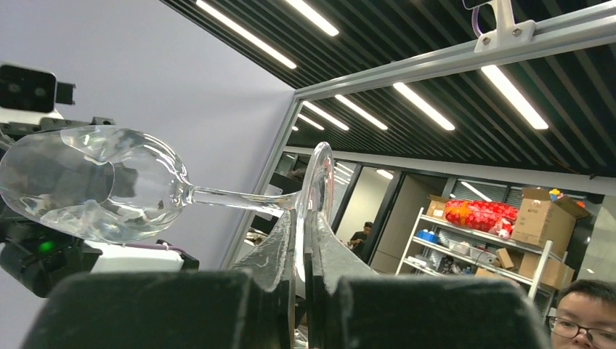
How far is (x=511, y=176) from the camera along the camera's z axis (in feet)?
12.421

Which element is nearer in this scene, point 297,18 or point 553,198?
point 297,18

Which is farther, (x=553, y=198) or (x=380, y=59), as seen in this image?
(x=553, y=198)

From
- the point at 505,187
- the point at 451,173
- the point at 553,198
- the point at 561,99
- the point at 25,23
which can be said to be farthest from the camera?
the point at 451,173

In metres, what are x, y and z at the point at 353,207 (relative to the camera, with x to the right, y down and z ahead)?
(0.703, 0.476, 5.017)

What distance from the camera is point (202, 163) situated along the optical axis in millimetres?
842

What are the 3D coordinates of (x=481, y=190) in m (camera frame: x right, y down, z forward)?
(2.275, 0.162, 4.094)

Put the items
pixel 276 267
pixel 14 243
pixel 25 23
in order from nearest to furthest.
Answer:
pixel 276 267, pixel 14 243, pixel 25 23

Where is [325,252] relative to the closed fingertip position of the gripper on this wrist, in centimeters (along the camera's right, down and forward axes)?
(0.7, 0.3, -5.8)

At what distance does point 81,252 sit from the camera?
13.79 inches

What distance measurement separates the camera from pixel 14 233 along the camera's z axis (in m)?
0.319

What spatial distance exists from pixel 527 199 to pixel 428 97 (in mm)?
1466

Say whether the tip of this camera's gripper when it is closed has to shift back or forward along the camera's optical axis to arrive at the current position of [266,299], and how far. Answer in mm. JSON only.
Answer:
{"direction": "back", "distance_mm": 105}

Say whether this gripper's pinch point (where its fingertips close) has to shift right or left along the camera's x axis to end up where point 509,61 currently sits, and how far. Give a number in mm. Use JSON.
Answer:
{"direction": "right", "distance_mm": 256}

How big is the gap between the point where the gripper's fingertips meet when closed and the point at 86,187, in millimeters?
109

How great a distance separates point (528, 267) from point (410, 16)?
2681mm

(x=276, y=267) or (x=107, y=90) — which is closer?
(x=276, y=267)

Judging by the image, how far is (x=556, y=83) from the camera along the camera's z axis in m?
2.252

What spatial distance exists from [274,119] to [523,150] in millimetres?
3465

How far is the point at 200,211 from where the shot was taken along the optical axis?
855 mm

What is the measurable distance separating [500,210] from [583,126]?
1130 millimetres

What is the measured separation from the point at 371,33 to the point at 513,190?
107.61 inches

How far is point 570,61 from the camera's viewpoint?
6.630 ft

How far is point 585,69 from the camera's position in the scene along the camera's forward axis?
6.658ft

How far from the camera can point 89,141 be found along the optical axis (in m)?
0.164

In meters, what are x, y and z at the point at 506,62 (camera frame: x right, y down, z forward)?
(0.253, -0.148, 0.397)

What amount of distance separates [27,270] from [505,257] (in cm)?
382.4
